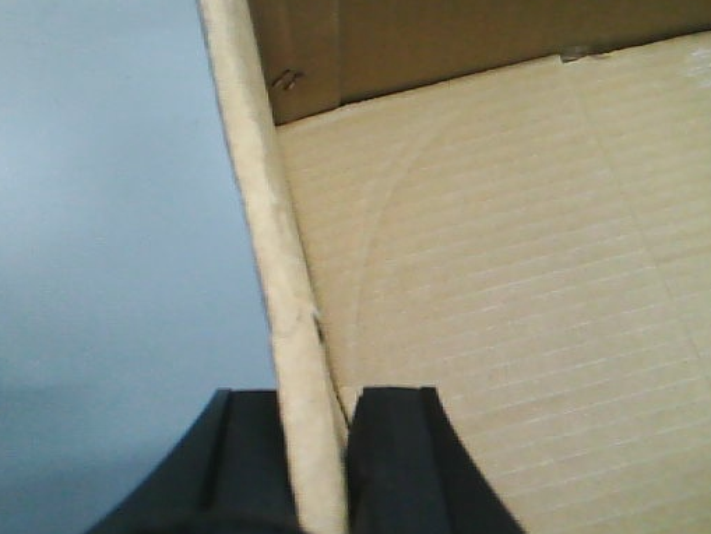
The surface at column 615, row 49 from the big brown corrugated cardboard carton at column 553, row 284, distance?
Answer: 13.2 cm.
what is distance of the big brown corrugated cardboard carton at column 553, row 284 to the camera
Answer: 30.0 cm.
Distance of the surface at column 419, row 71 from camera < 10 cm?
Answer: No.
